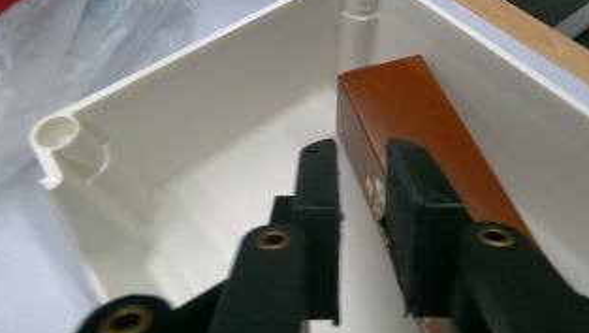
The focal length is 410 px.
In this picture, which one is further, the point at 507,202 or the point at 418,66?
the point at 418,66

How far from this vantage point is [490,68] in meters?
0.19

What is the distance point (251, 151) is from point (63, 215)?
111 mm

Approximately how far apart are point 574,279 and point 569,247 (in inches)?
0.66

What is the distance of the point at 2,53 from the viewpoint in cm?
20.4

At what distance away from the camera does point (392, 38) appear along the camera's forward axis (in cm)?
23.8

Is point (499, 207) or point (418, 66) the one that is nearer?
point (499, 207)

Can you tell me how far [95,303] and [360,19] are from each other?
0.696 ft

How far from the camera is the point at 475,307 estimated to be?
0.07m

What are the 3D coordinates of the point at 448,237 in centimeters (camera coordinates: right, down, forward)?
(2.9, 1.3, 7.5)

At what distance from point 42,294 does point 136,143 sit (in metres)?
0.09

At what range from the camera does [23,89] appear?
0.23 metres

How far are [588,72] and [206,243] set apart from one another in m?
0.32

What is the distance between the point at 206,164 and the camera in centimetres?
25.4

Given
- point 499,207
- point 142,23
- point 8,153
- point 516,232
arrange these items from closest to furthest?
1. point 516,232
2. point 499,207
3. point 8,153
4. point 142,23

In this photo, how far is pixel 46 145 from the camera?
17.4cm

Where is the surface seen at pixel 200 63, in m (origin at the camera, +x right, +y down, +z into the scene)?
(-0.046, -0.051, 0.202)

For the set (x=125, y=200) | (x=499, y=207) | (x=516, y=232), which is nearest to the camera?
(x=516, y=232)

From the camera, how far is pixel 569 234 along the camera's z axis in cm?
20.8

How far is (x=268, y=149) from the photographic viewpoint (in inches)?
10.19

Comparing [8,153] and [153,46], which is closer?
[8,153]

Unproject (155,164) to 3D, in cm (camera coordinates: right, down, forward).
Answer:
(-7.5, -0.1, 22.9)

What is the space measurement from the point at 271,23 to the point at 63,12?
0.12 metres
